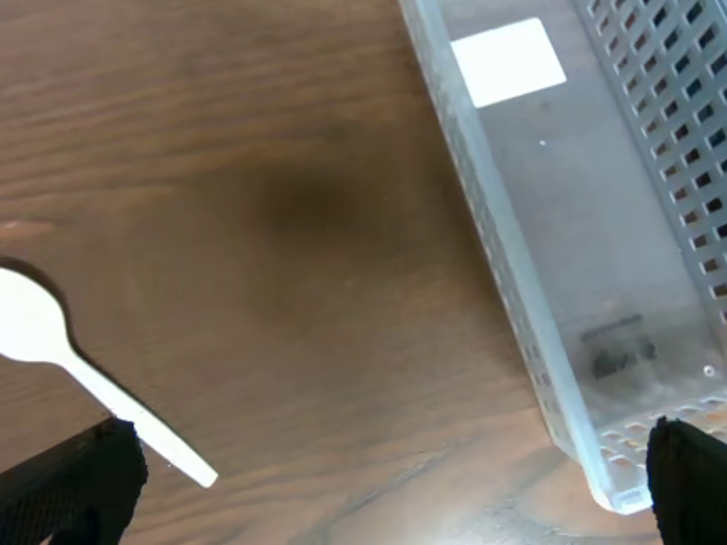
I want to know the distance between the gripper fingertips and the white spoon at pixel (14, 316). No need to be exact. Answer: About 11 inches.
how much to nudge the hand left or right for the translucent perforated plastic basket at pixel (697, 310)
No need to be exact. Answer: Right 6 inches.
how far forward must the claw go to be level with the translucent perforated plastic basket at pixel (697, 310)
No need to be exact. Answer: About 7 inches.
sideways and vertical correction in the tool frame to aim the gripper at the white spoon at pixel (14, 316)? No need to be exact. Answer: Left 8 inches, down 3 inches.
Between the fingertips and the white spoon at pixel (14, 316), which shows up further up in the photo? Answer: The white spoon at pixel (14, 316).
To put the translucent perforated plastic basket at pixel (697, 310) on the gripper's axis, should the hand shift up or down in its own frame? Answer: Down.
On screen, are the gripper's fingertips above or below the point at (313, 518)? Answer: Above.
